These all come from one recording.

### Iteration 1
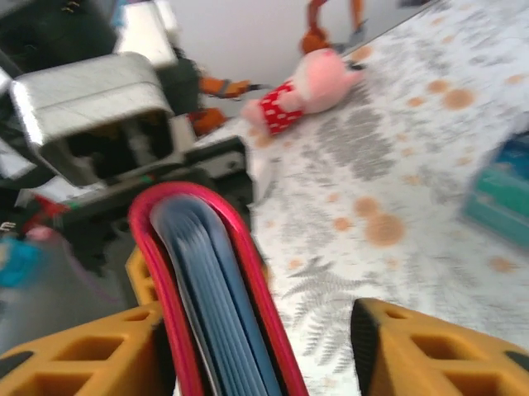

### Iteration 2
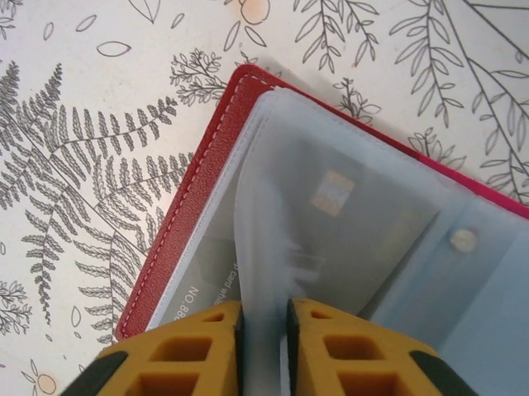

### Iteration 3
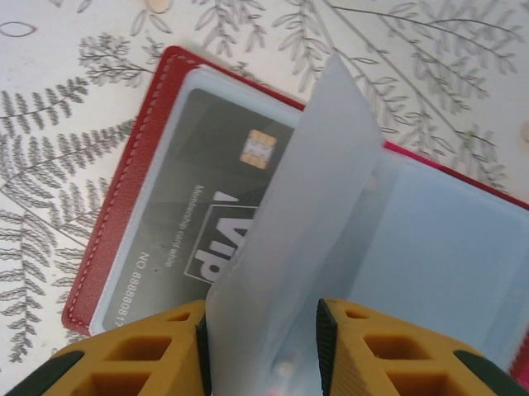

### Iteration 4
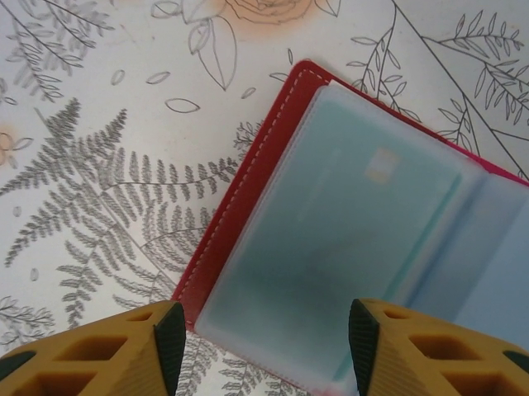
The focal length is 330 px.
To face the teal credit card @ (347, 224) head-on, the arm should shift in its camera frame up.
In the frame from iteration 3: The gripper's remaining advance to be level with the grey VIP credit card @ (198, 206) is 2.7 cm.
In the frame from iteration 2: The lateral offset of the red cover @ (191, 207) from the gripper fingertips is 2.5 cm left.
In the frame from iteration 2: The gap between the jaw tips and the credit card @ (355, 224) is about 3.6 cm.
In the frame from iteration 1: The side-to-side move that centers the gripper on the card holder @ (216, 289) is 1.2 cm left.
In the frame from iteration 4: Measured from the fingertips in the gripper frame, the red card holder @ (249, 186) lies 0.6 cm left, 2.3 cm up and 4.0 cm forward.
